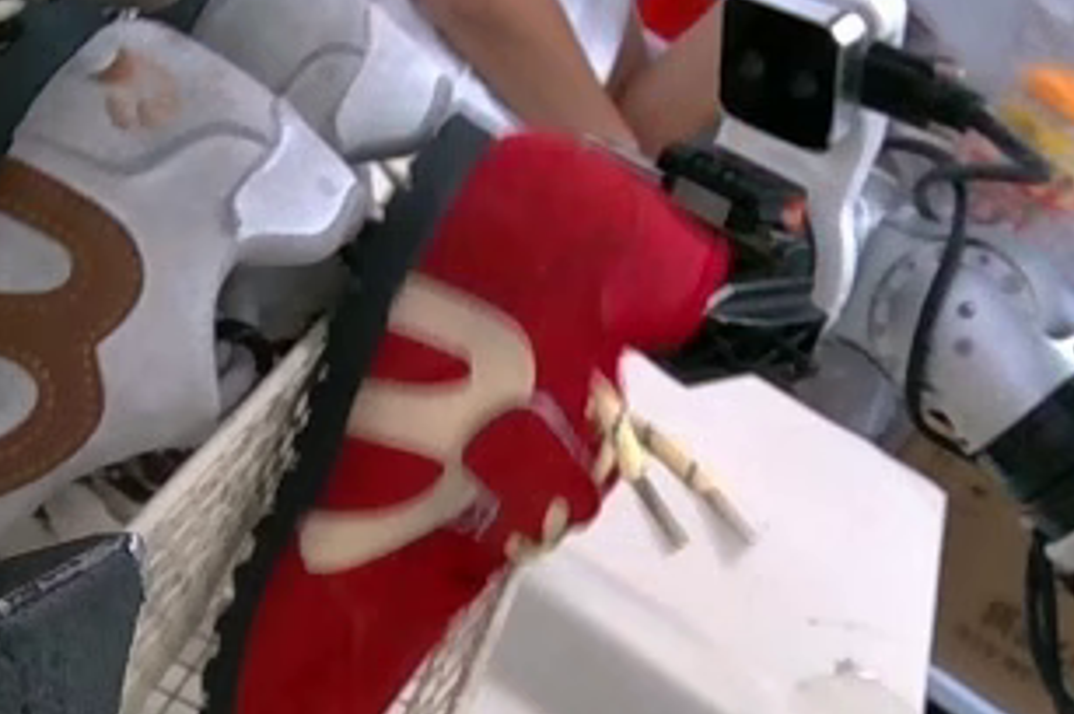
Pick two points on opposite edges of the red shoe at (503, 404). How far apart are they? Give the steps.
Actual size ≈ 13.7 cm
Edge pixels: (391, 706), (598, 152)
Size in the image = √((598 − 391)² + (706 − 152)²) = 591 px
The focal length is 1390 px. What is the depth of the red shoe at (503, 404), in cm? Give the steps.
Distance from the camera = focal length × actual size ÷ size in the image = 1390 × 13.7 ÷ 591 = 32.2 cm
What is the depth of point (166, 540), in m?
0.234
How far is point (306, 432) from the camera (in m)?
0.299
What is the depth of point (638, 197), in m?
0.305
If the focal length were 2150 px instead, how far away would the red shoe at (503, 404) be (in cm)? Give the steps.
Distance from the camera = focal length × actual size ÷ size in the image = 2150 × 13.7 ÷ 591 = 49.8 cm
